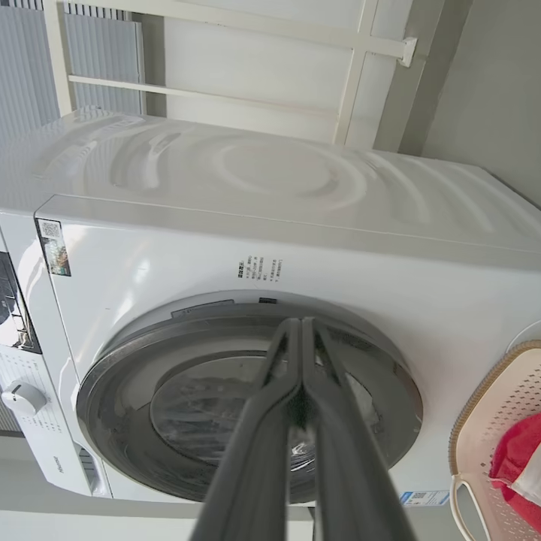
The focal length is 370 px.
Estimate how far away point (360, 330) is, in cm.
42.8
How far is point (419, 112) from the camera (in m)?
1.010
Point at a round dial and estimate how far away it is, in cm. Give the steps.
Location: (22, 397)
Edge pixels: (10, 384), (36, 413)
Size in pixels = sqrt((36 - 10)**2 + (413 - 384)**2) = 39 px
Real size ~ 5.6 cm
Depth = focal length * real size / size in pixels = 370 * 5.6 / 39 = 53.1 cm
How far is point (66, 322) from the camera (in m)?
0.449
